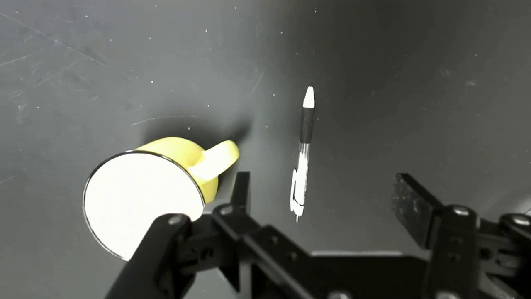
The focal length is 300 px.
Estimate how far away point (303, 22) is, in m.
0.280
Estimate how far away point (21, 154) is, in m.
0.318
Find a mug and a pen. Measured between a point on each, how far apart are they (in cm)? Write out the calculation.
Mug: pixel (155, 181), depth ~ 22.9 cm
Pen: pixel (299, 179), depth ~ 31.8 cm
Offset across the image ~ 11.8 cm
Depth offset = 31.8 - 22.9 = 8.9 cm
Total distance = sqrt(offset across the image**2 + depth offset**2) = sqrt(11.8**2 + 8.9**2) = 14.8 cm
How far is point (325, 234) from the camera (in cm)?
33.4
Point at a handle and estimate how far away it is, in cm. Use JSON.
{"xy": [220, 157], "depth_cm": 24.3}
